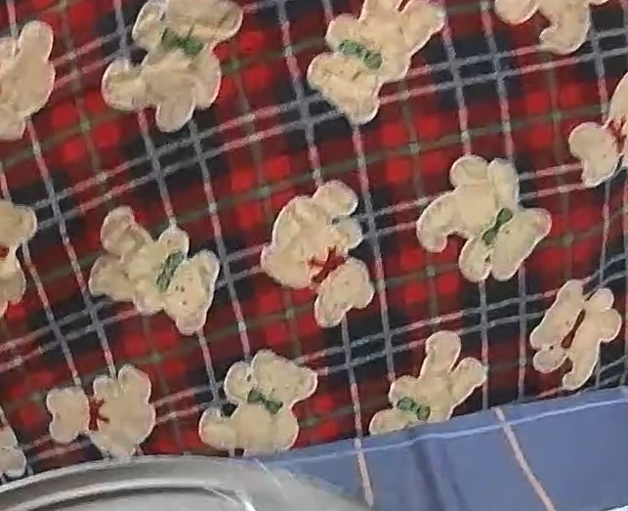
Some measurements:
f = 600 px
Please tell me the depth of the spot at <351, 248> as seen from the camera. Report lengths in m. 0.336
Depth reading at the spot at <370, 64> in m? 0.312
Along the viewing direction, how far away is the spot at <411, 161> in m? 0.325
Distance of the spot at <370, 64> relative to the spot at <617, 120> in m? 0.146
